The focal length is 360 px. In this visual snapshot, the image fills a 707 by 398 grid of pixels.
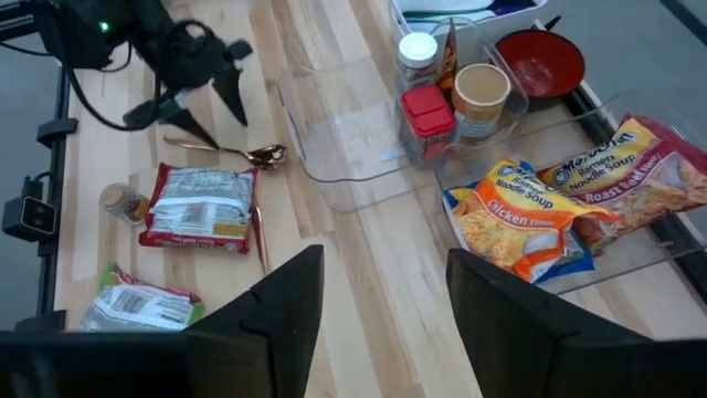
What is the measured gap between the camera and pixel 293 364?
7.4cm

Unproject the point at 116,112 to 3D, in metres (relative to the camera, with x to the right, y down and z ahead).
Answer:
(-0.378, -0.140, 0.568)

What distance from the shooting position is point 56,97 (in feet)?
1.967

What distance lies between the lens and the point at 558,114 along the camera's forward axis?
496 millimetres

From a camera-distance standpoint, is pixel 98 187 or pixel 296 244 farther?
pixel 98 187

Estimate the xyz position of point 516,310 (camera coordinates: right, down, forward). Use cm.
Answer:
(3.1, 2.1, 6.9)

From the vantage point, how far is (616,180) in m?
0.371

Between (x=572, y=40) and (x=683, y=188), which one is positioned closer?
(x=683, y=188)

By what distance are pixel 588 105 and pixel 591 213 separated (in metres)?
0.243

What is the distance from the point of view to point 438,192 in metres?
0.464

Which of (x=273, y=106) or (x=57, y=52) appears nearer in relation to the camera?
(x=57, y=52)

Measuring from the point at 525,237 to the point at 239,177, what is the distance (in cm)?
34.1

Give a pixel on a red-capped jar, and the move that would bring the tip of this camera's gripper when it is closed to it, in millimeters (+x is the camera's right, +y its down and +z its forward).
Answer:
(426, 117), offset (73, -113, 301)

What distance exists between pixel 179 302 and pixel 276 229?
138 mm

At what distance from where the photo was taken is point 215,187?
0.450m

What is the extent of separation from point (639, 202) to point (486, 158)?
0.168 m

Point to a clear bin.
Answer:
(344, 155)

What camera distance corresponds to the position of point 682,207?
1.152ft

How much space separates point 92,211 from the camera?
496 millimetres
